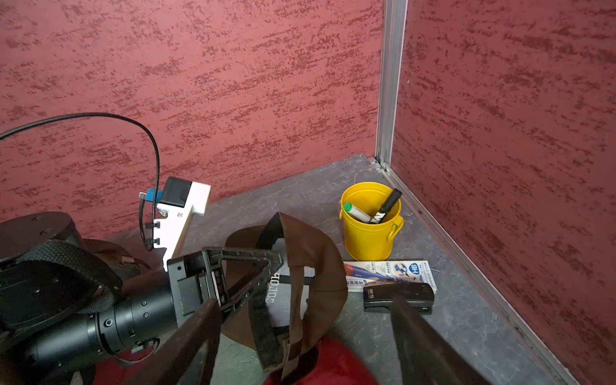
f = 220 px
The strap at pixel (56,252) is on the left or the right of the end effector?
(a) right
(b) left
b
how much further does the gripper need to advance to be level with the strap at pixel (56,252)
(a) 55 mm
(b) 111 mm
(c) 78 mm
a
